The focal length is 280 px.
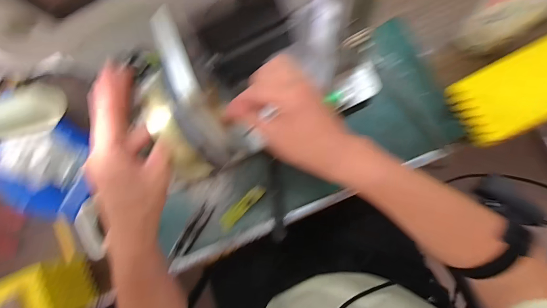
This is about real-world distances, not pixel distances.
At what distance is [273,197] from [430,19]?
369mm

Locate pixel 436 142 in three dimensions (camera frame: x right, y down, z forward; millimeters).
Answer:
(231, -16, 396)

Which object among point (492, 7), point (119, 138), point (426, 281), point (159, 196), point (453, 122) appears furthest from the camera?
point (426, 281)

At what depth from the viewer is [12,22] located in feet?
0.78

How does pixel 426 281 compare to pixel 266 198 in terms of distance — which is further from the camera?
pixel 426 281

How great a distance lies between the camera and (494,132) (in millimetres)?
322

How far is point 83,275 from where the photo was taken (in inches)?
17.94

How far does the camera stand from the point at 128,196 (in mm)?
265

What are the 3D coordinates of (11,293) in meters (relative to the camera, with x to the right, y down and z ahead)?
(-0.359, 0.191, 0.385)

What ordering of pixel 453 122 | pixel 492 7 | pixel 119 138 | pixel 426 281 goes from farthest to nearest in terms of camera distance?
pixel 426 281 → pixel 453 122 → pixel 492 7 → pixel 119 138

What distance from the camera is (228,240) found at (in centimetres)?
43.4

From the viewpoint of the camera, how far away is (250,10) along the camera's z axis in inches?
13.32

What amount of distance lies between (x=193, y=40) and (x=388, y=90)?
284 mm

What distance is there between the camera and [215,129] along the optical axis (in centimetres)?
26.6

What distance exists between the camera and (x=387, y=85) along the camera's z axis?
0.42 meters

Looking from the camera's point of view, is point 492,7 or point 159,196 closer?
point 159,196

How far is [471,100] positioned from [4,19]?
467 millimetres

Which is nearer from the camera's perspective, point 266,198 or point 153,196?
point 153,196

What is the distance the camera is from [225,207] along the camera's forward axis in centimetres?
44.0

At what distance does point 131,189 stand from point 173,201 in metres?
0.36

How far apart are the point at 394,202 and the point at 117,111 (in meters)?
0.30

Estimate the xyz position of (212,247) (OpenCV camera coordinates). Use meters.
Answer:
(-0.096, 0.147, 0.439)
